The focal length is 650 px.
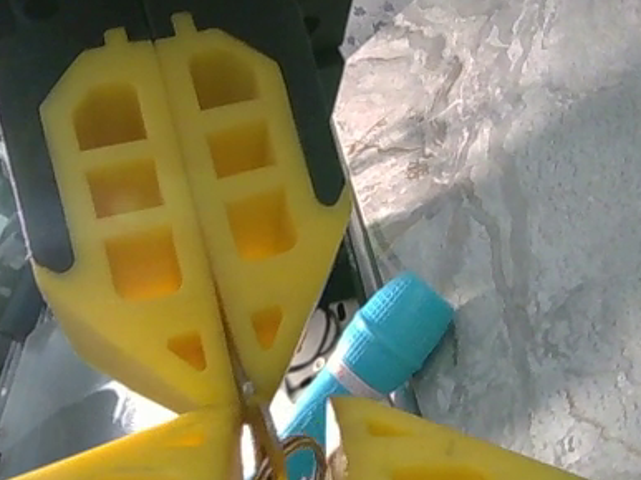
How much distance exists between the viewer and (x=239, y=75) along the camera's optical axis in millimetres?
106

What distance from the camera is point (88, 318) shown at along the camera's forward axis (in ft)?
0.304

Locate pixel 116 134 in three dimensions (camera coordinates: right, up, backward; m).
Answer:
(-0.034, 0.017, -0.104)

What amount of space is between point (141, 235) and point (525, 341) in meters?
0.277

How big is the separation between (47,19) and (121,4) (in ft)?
0.043

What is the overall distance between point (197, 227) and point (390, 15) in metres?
0.614

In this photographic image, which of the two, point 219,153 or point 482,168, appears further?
point 482,168

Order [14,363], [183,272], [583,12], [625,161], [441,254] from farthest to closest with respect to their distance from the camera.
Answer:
[14,363], [583,12], [441,254], [625,161], [183,272]

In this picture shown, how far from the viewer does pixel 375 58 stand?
0.622 metres

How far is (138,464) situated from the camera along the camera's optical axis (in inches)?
2.89

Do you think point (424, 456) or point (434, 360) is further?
point (434, 360)

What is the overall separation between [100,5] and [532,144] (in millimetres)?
349

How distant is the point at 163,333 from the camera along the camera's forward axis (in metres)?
0.095

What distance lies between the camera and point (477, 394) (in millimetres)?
339

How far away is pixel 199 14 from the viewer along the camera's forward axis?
0.343 ft

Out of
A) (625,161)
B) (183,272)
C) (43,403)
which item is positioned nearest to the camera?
(183,272)

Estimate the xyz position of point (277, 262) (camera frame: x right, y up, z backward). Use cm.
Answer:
(-0.7, -0.3, -10.1)

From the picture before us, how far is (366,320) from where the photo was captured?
0.357 meters

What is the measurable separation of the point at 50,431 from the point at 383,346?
1.488 feet

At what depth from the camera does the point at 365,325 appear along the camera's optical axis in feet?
1.166

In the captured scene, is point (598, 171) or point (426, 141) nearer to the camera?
point (598, 171)

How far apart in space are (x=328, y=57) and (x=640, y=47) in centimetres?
30.9

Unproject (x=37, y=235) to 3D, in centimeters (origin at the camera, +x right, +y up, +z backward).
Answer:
(-4.1, 0.1, -9.1)
